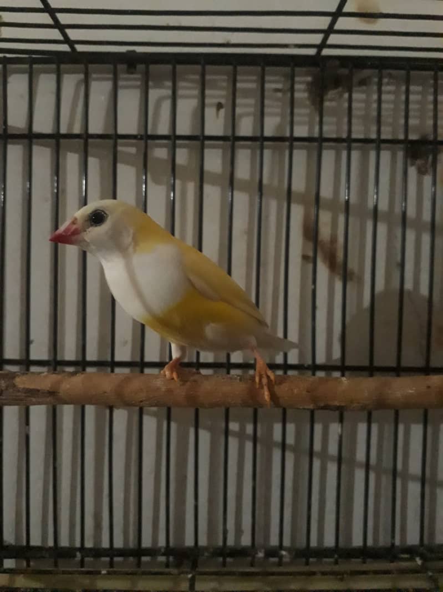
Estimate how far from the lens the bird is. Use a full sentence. Seen from the camera, the bird lies at a depth of 29.1 centimetres.
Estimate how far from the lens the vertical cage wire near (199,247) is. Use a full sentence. Seen from the camera, the vertical cage wire near (199,247) lies at a depth of 38.1 centimetres.
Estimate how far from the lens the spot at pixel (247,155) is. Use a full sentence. Seen from the camera, the spot at pixel (247,155) lies at a depth of 39.3 centimetres.
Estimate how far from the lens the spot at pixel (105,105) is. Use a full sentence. Seen from the camera, the spot at pixel (105,105) lies at a depth of 38.7 centimetres.
